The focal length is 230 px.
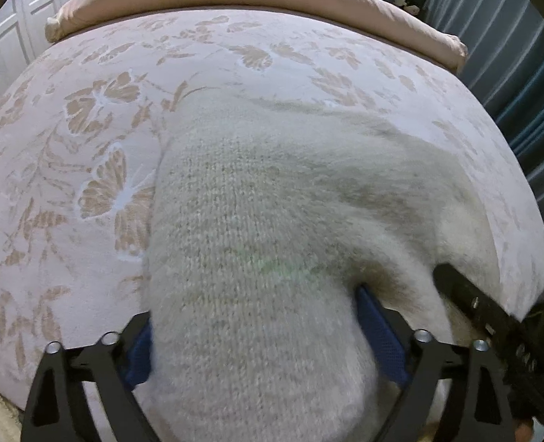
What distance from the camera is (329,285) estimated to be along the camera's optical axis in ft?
0.355

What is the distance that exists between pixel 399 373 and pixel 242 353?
62 millimetres

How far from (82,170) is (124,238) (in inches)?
3.84

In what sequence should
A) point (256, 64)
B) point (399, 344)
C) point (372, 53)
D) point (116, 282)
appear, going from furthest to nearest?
1. point (372, 53)
2. point (256, 64)
3. point (116, 282)
4. point (399, 344)

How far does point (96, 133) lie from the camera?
187mm

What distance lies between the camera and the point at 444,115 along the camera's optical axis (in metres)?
0.343

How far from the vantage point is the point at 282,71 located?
10.94 inches

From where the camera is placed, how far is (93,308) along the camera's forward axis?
0.122 m

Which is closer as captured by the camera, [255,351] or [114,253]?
[255,351]

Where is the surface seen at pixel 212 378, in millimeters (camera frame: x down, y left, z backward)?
(61, 23, -73)

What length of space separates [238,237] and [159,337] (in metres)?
0.060

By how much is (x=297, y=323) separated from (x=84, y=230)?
177 mm

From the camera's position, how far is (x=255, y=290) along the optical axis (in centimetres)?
9.4

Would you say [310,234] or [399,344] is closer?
[399,344]

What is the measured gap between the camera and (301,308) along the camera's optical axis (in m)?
0.097

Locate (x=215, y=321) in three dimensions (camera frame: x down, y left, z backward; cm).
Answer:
(4.0, 2.2, -8.5)

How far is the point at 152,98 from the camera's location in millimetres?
220

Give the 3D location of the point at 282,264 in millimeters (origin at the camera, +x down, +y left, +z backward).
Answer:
(20, -5, -104)

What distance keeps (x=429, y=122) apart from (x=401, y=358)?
0.384 m

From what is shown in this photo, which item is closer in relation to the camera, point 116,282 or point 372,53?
point 116,282

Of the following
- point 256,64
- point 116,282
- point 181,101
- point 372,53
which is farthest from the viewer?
point 372,53

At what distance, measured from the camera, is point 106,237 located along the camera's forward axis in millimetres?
147

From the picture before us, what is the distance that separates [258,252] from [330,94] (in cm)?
25.5
